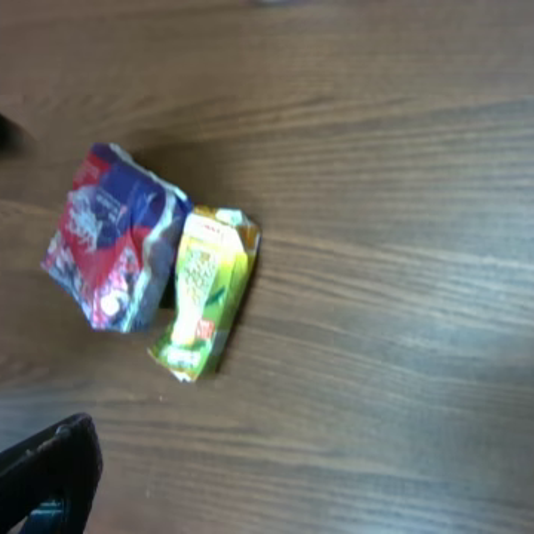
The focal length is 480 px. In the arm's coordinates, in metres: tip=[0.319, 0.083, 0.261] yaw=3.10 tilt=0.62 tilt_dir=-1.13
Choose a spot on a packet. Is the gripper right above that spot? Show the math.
Packet: at (220, 232)
Where the gripper would land: (448, 353)
Gap right in the picture ~ -0.173 m
Gap up in the picture ~ 0.093 m
Picture right, in the arm's axes = (cos(yaw), sin(yaw)) = (cos(3.10), sin(3.10)) = (-0.999, 0.042)
Picture up, in the arm's axes = (-sin(yaw), cos(yaw)) = (-0.042, -0.999)
Move = gap right * picture right + gap up * picture up = -0.173 * (-0.999, 0.042) + 0.093 * (-0.042, -0.999) = (0.169, -0.100) m
Goal = tip + move = (0.319, 0.083) + (0.169, -0.100) = (0.488, -0.017) m
Distance to move = sqrt(0.169**2 + (-0.100)**2) = 0.196 m
Lined up (within 0.02 m)? 0.196 >= 0.02, so no
